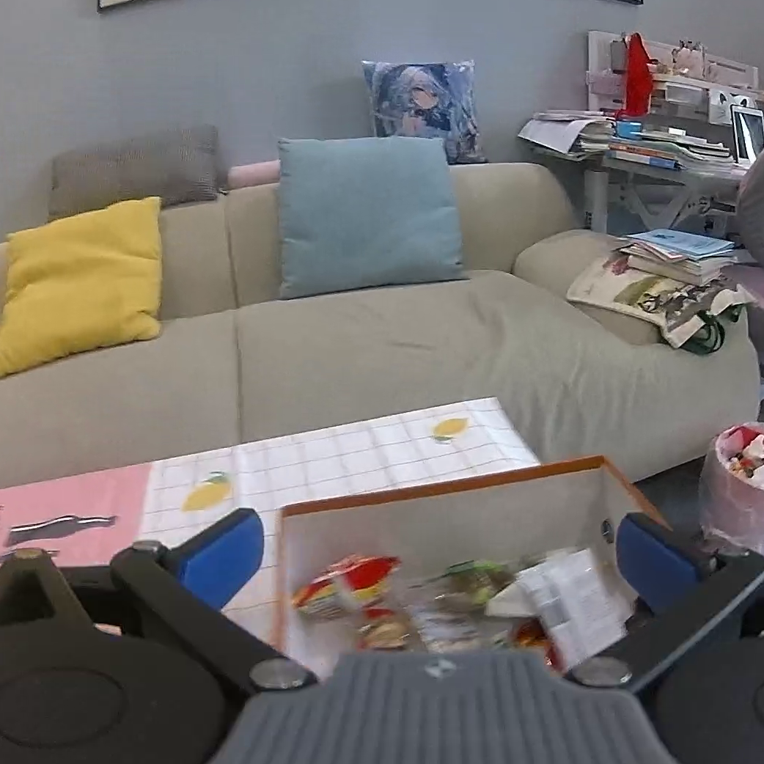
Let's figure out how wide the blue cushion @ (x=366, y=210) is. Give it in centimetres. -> 43.4
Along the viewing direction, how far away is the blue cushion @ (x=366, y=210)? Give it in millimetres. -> 1264
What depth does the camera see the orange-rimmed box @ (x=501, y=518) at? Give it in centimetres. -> 49.1
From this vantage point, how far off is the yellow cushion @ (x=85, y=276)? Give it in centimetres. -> 104.5
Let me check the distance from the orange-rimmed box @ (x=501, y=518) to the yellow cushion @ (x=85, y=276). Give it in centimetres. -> 109.6
